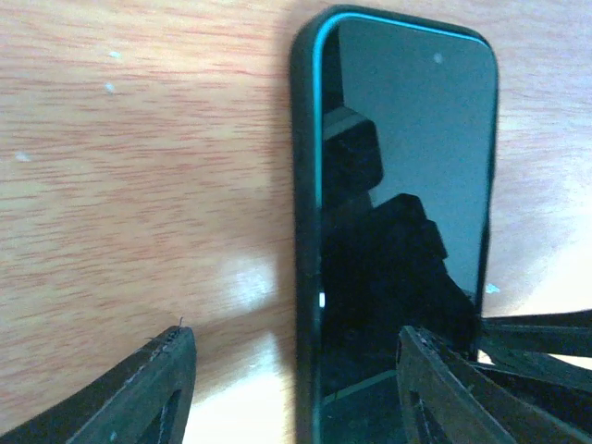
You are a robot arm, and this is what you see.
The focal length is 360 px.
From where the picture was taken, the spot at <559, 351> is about 11.5 centimetres away.
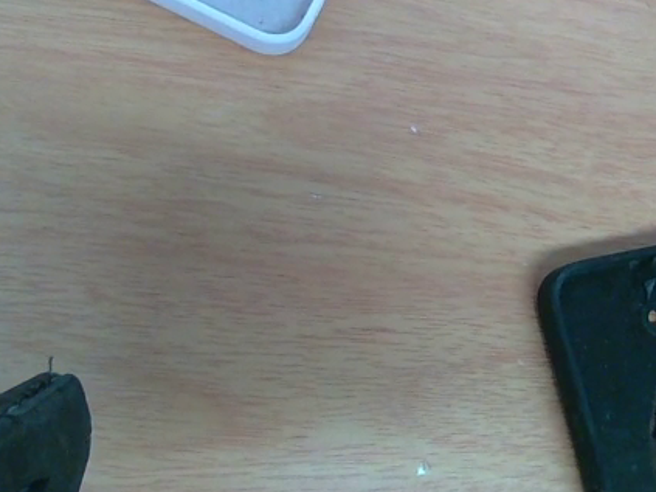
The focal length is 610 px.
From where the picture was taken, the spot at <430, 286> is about 20.0 centimetres away.
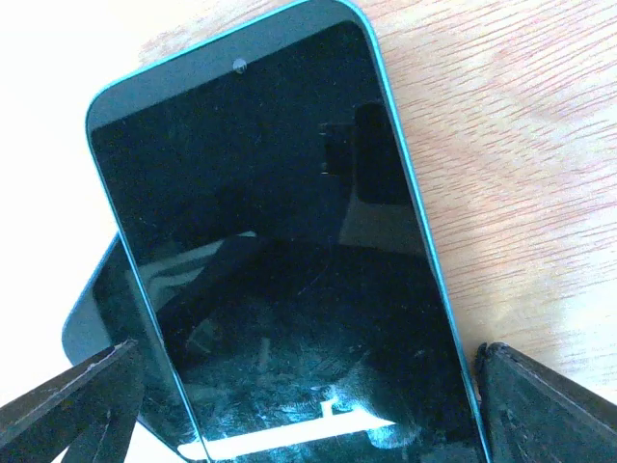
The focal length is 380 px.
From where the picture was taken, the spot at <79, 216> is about 11.4 centimetres away.
